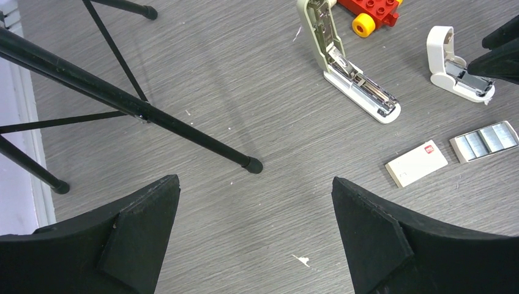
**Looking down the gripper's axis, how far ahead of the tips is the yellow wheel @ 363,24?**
Still 24.0 cm.

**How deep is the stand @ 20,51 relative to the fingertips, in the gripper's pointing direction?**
About 6.5 cm.

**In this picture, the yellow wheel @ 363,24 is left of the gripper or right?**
Going by the photo, right.

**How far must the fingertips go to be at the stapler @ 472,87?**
29.6 cm away.

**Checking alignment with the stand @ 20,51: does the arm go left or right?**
left

